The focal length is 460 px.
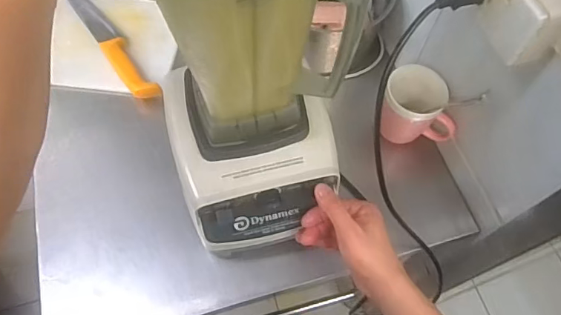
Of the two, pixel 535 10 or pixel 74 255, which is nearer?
pixel 535 10

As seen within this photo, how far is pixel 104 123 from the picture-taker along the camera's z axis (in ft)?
2.367

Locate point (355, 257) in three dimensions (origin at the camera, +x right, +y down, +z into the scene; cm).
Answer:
(7.9, 10.5, 49.3)

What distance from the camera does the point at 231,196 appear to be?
20.06 inches

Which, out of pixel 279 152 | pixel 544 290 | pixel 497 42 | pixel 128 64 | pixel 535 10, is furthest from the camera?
pixel 544 290

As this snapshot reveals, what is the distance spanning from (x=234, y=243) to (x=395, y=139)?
0.300m

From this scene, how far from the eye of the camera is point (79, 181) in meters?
0.676

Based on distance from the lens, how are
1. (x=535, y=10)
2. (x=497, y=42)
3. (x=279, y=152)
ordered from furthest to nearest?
(x=279, y=152) → (x=497, y=42) → (x=535, y=10)

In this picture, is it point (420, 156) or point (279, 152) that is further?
point (420, 156)

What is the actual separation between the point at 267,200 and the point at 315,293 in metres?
0.987

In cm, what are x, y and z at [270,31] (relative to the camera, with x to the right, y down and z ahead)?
(-0.8, -9.7, 35.0)

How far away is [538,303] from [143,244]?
1240 mm

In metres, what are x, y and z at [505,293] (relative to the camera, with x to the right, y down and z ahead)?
(0.680, 0.409, 1.444)

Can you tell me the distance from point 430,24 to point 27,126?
22.68 inches

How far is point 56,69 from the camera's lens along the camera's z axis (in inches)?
31.01

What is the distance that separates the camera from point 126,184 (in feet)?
2.248

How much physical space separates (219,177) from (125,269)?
232mm

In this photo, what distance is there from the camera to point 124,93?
744mm

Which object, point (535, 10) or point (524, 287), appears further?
point (524, 287)

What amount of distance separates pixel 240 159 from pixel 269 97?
9.3 cm

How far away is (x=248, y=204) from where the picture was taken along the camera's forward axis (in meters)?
0.540

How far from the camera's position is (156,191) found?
2.239ft

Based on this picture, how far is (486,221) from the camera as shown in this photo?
0.656 metres
